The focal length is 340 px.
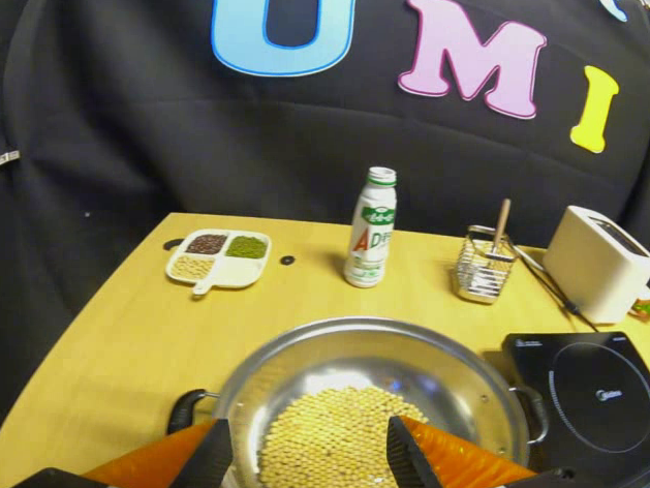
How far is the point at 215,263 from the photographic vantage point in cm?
50.5

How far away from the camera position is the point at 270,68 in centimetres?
58.1

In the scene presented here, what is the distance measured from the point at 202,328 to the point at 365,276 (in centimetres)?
25.8

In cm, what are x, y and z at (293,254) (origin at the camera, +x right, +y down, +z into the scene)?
(-5.5, 2.2, 58.9)

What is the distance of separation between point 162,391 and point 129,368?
0.058 meters

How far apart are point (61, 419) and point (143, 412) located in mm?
105

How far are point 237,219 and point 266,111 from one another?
0.273m

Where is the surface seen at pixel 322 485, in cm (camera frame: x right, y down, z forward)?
(0.1, 23.5, 21.5)

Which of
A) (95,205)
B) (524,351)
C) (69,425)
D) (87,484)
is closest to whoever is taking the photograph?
(87,484)

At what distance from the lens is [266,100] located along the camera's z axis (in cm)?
62.2

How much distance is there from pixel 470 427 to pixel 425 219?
595 millimetres

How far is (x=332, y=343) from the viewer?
328 mm

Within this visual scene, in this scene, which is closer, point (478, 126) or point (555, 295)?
point (555, 295)

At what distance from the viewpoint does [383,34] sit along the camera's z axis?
1.822 feet

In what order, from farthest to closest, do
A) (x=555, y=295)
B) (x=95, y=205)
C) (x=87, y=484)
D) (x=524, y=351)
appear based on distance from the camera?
(x=95, y=205) > (x=555, y=295) > (x=524, y=351) > (x=87, y=484)

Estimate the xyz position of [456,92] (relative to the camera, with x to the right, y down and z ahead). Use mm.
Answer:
(290, -385, 623)

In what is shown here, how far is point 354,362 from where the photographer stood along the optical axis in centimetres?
33.9

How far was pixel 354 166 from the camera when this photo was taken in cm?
71.5

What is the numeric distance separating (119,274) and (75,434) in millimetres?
319

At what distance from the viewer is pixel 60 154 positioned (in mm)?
552

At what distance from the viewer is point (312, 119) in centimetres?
65.3

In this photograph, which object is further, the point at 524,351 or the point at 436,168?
the point at 436,168

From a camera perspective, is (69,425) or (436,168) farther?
(436,168)
